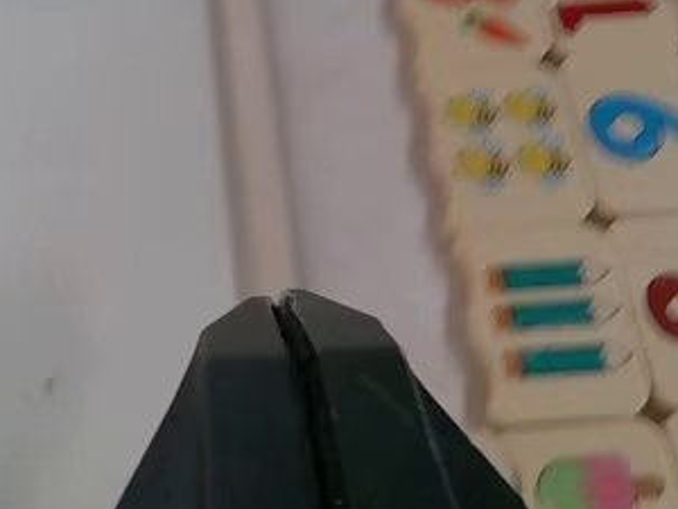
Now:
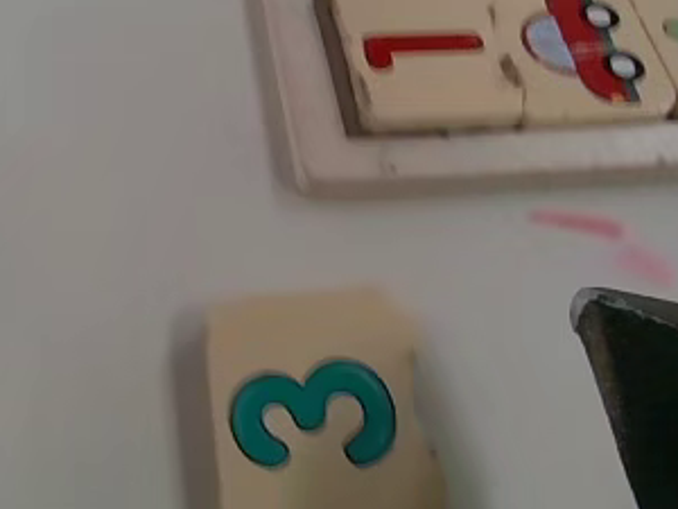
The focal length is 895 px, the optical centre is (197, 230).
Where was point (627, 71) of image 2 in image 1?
out of view
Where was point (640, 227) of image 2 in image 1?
out of view
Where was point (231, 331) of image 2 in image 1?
out of view
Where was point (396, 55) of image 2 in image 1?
out of view
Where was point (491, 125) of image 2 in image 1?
out of view
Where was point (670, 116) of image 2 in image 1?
out of view
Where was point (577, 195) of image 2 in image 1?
out of view
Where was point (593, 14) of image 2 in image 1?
out of view
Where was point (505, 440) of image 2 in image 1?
out of view
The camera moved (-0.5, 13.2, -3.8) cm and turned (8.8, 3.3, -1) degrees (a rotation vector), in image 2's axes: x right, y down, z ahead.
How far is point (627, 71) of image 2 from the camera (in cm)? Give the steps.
Match in image 1: out of view, so can't triangulate
Depth: about 14.7 cm
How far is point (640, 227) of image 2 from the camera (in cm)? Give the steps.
Match in image 1: out of view, so can't triangulate
Depth: about 13.6 cm
